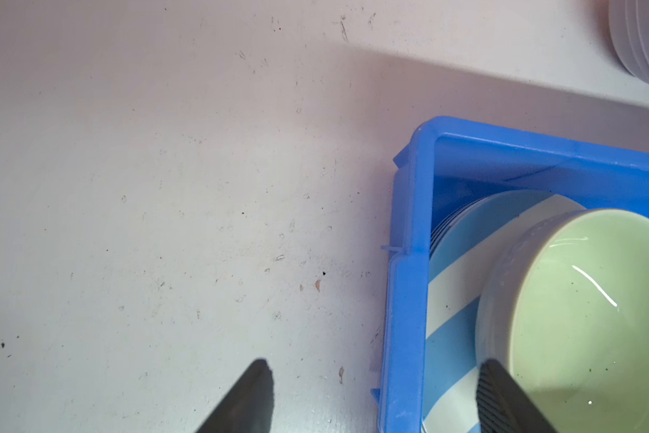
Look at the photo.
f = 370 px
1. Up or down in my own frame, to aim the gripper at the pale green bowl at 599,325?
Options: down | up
down
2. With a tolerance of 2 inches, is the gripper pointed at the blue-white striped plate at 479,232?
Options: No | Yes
No
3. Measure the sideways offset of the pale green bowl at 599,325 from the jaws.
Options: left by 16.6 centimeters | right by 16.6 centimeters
right by 16.6 centimeters
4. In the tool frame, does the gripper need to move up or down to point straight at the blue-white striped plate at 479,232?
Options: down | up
down
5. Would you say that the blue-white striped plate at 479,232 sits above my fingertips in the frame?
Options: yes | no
yes
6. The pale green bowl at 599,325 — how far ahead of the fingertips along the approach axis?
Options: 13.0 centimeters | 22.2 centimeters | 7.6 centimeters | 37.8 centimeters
13.0 centimeters
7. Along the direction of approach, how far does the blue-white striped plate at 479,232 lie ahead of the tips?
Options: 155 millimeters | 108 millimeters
155 millimeters
